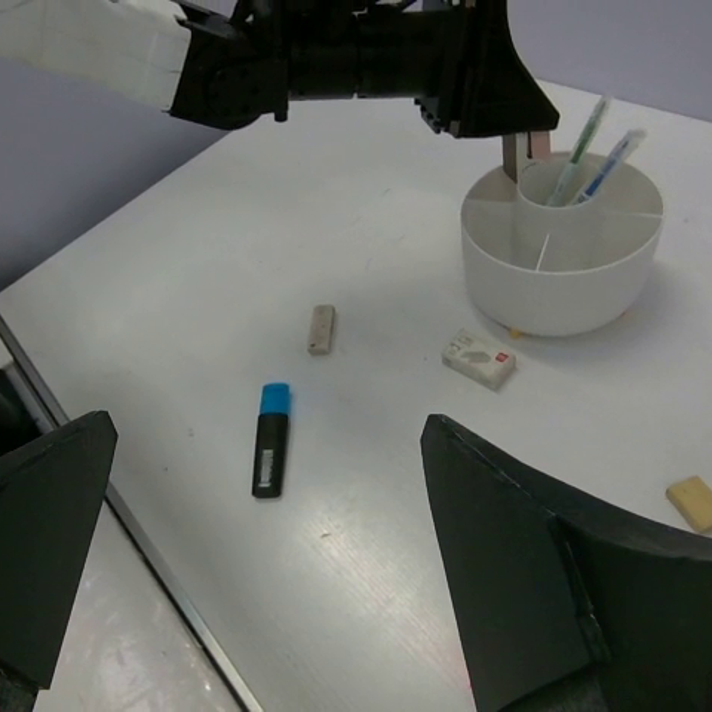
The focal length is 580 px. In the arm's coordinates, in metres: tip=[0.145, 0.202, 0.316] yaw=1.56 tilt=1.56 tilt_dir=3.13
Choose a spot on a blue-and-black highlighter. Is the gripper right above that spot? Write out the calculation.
Blue-and-black highlighter: at (272, 433)
Where the gripper would land: (411, 671)
Gap right in the image ≈ -0.093 m
Gap up in the image ≈ 0.183 m
Image right, in the arm's axes = (cos(yaw), sin(yaw)) = (cos(1.56), sin(1.56)) = (0.011, 1.000)
Image up, in the arm's axes = (-sin(yaw), cos(yaw)) = (-1.000, 0.011)
Move = gap right · image right + gap up · image up = -0.093 · (0.011, 1.000) + 0.183 · (-1.000, 0.011) = (-0.184, -0.091) m
New position = tip + move = (0.145, 0.202) + (-0.184, -0.091) = (-0.039, 0.111) m
Length of the move = √((-0.184)² + (-0.091)²) = 0.205 m
Lined up (within 0.02 m)? 0.205 ≥ 0.02, so no
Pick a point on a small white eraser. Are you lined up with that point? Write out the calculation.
Small white eraser: at (479, 359)
Where the gripper would land: (411, 671)
Gap right in the image ≈ 0.087 m
Gap up in the image ≈ 0.226 m
Image right, in the arm's axes = (cos(yaw), sin(yaw)) = (cos(1.56), sin(1.56)) = (0.011, 1.000)
Image up, in the arm's axes = (-sin(yaw), cos(yaw)) = (-1.000, 0.011)
Move = gap right · image right + gap up · image up = 0.087 · (0.011, 1.000) + 0.226 · (-1.000, 0.011) = (-0.225, 0.089) m
New position = tip + move = (0.145, 0.202) + (-0.225, 0.089) = (-0.080, 0.291) m
Length of the move = √((-0.225)² + 0.089²) = 0.242 m
Lined up (within 0.02 m)? 0.242 ≥ 0.02, so no
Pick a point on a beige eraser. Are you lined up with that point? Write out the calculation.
Beige eraser: at (691, 496)
Where the gripper would land: (411, 671)
Gap right in the image ≈ 0.198 m
Gap up in the image ≈ 0.092 m
Image right, in the arm's axes = (cos(yaw), sin(yaw)) = (cos(1.56), sin(1.56)) = (0.011, 1.000)
Image up, in the arm's axes = (-sin(yaw), cos(yaw)) = (-1.000, 0.011)
Move = gap right · image right + gap up · image up = 0.198 · (0.011, 1.000) + 0.092 · (-1.000, 0.011) = (-0.090, 0.199) m
New position = tip + move = (0.145, 0.202) + (-0.090, 0.199) = (0.055, 0.401) m
Length of the move = √((-0.090)² + 0.199²) = 0.218 m
Lined up (within 0.02 m)? 0.218 ≥ 0.02, so no
